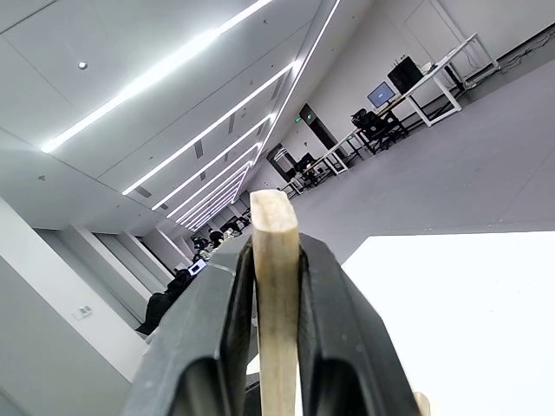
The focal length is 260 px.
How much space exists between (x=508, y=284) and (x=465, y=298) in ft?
0.186

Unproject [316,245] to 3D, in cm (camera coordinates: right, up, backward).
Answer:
(1.2, -0.7, -8.1)

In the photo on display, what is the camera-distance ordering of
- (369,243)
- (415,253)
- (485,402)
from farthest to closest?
(369,243) → (415,253) → (485,402)

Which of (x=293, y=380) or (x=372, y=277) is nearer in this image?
(x=293, y=380)

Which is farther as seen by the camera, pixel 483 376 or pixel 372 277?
pixel 372 277

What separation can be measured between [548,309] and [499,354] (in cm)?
7.5

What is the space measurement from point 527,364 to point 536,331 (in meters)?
0.042

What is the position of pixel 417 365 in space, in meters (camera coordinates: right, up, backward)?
(0.192, -0.193, -0.358)

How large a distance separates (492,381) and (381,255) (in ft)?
1.318

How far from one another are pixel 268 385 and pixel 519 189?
7.717 feet

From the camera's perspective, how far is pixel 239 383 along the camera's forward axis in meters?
0.069

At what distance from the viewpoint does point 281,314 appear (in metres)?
0.084

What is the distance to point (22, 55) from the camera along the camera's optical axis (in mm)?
1830

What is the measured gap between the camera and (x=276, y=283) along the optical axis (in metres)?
0.080

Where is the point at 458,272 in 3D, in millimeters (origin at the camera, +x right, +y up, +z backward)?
(302, -82, -437)

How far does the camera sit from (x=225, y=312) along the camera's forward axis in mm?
61

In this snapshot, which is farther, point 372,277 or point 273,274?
point 372,277

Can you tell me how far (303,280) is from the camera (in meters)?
0.072

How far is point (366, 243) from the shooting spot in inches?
31.04

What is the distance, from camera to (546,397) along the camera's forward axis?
23.3cm

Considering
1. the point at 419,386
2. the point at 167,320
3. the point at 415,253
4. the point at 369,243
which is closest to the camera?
the point at 167,320

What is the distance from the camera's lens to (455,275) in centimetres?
43.9

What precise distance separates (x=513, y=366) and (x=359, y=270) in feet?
1.360
